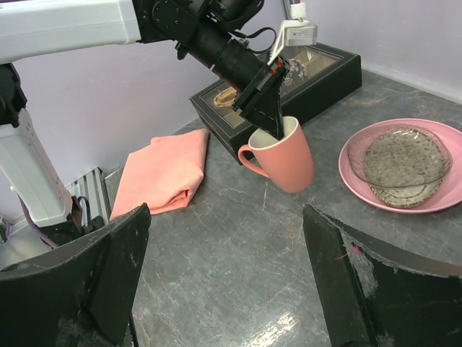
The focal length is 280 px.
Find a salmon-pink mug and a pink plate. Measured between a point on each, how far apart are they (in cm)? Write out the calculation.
Salmon-pink mug: pixel (284, 159), depth ≈ 41.2 cm
Pink plate: pixel (448, 195), depth ≈ 40.7 cm
Difference across the image ≈ 24.5 cm
Depth difference = 41.2 − 40.7 = 0.5 cm
Total distance = √(difference across the image² + depth difference²) = √(24.5² + 0.5²) = 24.5 cm
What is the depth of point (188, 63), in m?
0.787
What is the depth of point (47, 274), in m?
0.068
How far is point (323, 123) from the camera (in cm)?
61.3
